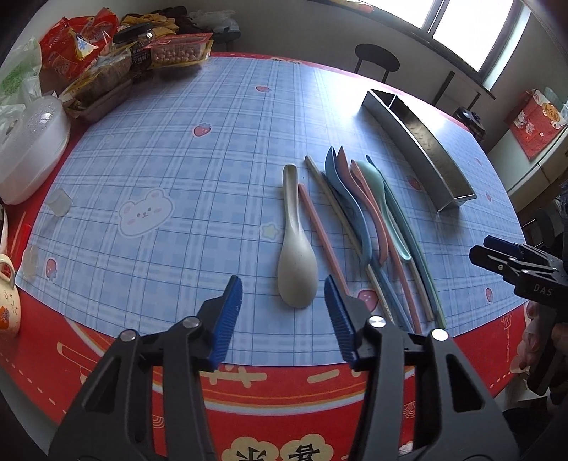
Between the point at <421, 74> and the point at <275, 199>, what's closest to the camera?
point at <275, 199>
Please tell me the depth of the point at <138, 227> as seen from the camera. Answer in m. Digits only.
0.191
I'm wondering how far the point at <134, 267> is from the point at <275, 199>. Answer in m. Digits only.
0.163
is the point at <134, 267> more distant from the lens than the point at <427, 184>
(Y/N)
N
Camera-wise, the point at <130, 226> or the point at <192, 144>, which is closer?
point at <130, 226>
